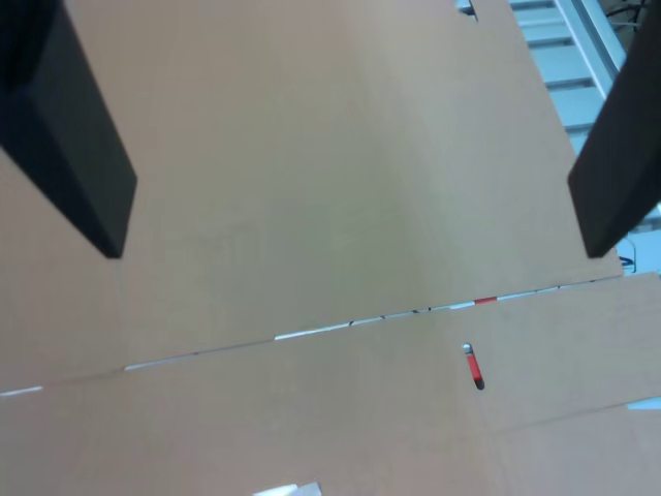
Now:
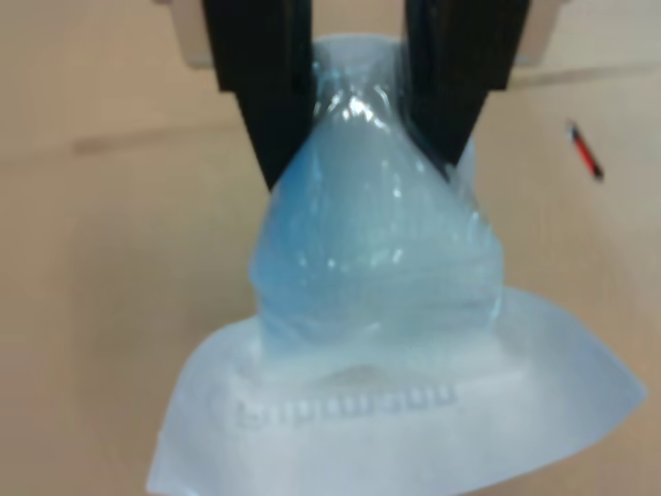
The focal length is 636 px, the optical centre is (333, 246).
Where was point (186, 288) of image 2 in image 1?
[188, 473]
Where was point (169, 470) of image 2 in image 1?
out of view
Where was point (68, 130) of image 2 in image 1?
[118, 351]
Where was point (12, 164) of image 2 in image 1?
[83, 379]
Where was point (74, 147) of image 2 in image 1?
[122, 365]
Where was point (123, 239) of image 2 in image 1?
[150, 436]
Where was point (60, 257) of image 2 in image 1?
[112, 449]
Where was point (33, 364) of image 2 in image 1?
out of view
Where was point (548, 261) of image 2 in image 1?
[428, 455]
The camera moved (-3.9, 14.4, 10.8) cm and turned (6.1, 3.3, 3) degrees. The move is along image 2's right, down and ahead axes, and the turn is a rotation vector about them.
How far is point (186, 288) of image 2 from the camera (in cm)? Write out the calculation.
In image 1: (188, 473)
Lens distortion: small
Corrected for the turn = (188, 473) rotated by (-6.1, -3.3, -3) degrees = (156, 566)
Parallax in y = 566 - 288 = 278 px
Pixels from centre = 566 - 246 = 320 px
Depth = (focal length · move down - pixels from centre · move ahead) / parallax = (636 · 14.4 - 320 · 10.8) / 278 = (9158.4 - 3456) / 278 = 5702.4 / 278 = 20.5 cm
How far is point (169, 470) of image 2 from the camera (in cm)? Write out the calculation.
In image 1: out of view, so can't triangulate
Depth by eye ≈ 16.9 cm
